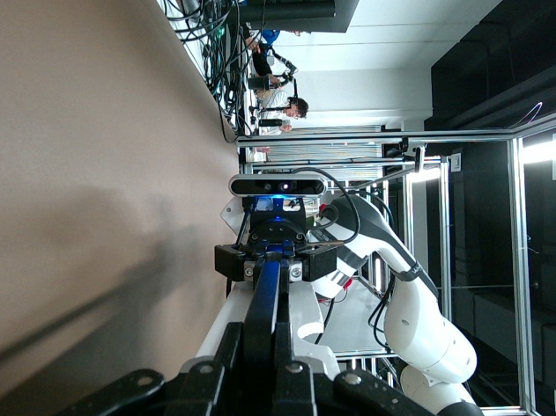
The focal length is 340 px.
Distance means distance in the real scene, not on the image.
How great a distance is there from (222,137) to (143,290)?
730 mm

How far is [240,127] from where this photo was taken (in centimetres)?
143.2

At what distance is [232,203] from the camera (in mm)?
421

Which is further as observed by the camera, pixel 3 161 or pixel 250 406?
pixel 3 161

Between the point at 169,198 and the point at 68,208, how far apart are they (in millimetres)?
262

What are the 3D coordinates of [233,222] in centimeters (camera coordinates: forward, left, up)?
(42.0, 5.4, -1.7)

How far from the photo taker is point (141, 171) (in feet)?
1.427

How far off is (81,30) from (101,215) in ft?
0.557

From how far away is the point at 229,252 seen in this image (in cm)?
29.8

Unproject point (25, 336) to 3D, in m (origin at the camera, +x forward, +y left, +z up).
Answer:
(0.227, 0.169, -0.086)

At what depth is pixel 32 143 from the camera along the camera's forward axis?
241mm

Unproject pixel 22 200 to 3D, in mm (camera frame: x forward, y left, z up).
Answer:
(229, 172, 5)

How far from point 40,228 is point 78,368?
12.7 centimetres

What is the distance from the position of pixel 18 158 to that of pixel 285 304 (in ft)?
0.667

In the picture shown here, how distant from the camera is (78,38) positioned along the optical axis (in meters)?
0.305

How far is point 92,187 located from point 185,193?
0.317m

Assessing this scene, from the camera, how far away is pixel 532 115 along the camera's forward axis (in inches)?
56.43

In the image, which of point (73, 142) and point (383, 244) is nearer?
point (73, 142)

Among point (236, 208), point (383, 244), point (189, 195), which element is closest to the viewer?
point (236, 208)

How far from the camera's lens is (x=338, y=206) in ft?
1.885

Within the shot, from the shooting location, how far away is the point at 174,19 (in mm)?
590

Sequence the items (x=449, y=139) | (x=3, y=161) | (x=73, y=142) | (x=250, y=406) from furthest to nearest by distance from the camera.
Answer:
(x=449, y=139)
(x=73, y=142)
(x=3, y=161)
(x=250, y=406)

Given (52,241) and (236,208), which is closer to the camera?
(52,241)
